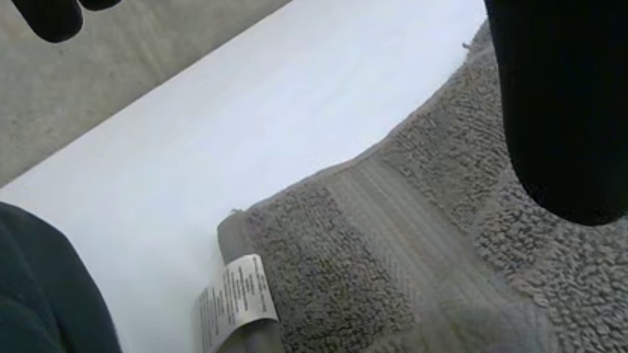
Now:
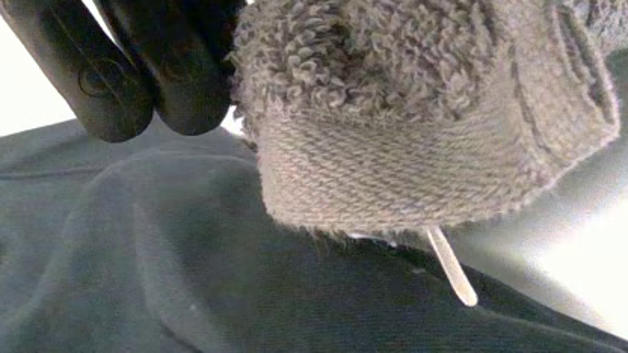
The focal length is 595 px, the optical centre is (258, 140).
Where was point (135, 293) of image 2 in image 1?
out of view
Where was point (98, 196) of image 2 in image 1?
out of view
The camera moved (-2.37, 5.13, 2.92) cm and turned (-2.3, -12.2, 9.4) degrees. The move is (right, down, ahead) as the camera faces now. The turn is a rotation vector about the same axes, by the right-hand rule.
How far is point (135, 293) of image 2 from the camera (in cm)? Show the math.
In image 1: out of view, so can't triangulate
Depth by eye ≈ 18.2 cm
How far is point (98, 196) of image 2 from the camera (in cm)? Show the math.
In image 1: out of view, so can't triangulate
Depth by eye ≈ 20.3 cm
